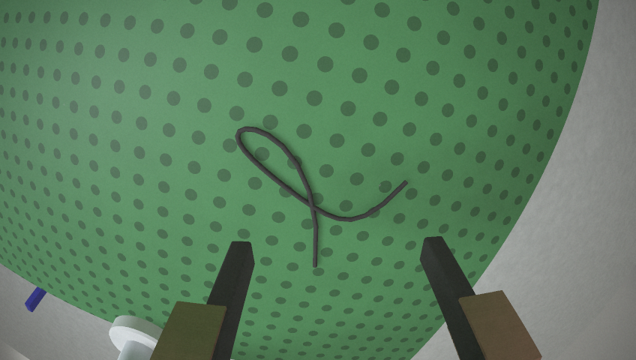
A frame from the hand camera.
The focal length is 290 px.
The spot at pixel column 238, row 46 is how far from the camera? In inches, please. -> 6.1 inches
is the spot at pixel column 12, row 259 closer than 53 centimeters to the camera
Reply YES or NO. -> YES
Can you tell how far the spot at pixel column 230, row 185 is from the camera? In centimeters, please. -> 19.4 centimeters
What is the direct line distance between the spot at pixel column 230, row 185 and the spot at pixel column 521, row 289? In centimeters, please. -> 227.2 centimeters
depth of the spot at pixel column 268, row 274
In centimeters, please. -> 23.0 centimeters
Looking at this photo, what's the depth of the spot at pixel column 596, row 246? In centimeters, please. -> 159.2 centimeters
